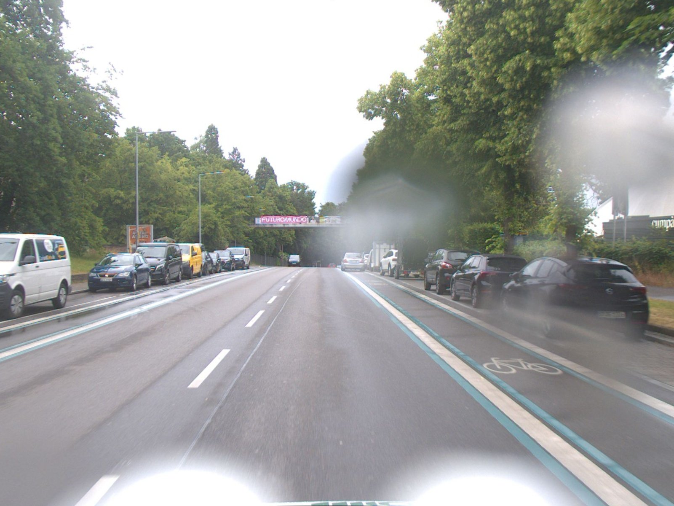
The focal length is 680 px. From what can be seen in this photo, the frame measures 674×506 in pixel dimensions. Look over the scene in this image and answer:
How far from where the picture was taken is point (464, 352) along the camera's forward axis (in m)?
10.4

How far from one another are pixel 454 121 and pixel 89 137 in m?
24.2

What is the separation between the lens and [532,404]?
690 centimetres

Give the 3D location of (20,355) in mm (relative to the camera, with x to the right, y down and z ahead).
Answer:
(-4771, 1473, 10227)

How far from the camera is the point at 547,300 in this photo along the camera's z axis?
13.0m

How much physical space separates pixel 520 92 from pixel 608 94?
7.96 ft

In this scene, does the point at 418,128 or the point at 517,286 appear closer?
the point at 517,286

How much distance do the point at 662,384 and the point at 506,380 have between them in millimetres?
1782

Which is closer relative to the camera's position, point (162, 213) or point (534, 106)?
point (534, 106)

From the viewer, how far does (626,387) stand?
7817 mm

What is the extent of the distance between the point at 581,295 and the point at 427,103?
85.0 feet

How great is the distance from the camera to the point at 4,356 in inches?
402

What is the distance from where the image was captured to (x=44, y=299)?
1768 centimetres

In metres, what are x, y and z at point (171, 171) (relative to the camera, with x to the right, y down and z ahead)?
(-19.33, -9.01, 79.27)

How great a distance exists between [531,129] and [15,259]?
48.6 feet

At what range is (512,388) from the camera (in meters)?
7.66

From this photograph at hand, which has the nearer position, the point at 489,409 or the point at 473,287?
the point at 489,409

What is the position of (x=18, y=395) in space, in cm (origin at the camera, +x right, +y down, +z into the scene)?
(-345, 147, 734)

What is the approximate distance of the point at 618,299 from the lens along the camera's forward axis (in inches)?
475

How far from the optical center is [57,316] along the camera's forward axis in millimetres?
16423

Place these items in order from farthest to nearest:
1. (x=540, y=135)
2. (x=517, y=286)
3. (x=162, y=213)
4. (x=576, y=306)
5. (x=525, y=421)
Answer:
(x=162, y=213) > (x=540, y=135) > (x=517, y=286) > (x=576, y=306) > (x=525, y=421)

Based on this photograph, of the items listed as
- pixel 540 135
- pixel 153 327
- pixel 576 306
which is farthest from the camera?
pixel 540 135

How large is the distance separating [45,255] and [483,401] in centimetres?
1433
